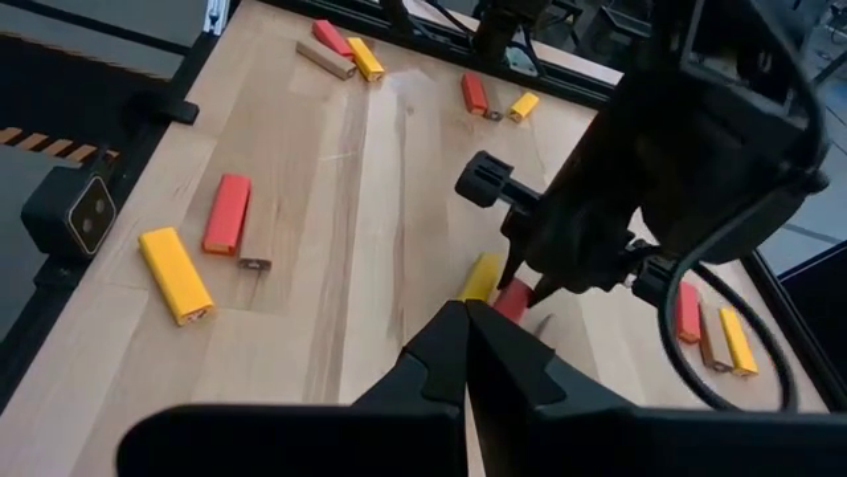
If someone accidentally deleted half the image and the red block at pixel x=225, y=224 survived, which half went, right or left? Right
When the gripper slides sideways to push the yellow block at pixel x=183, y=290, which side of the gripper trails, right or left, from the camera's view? Right
